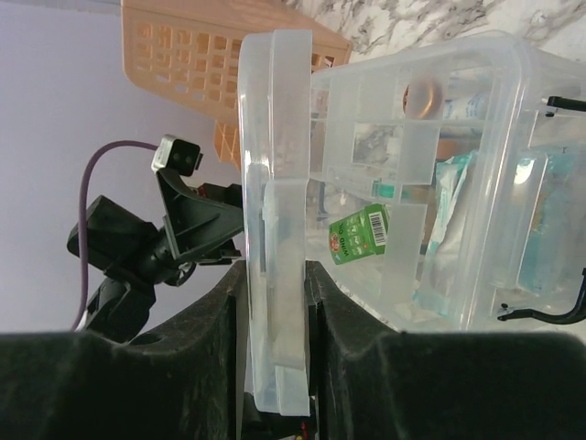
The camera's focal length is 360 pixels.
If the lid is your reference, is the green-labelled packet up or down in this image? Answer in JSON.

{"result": "down"}

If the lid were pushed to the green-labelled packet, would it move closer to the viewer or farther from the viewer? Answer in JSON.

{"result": "farther"}

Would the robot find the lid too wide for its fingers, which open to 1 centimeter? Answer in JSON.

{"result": true}

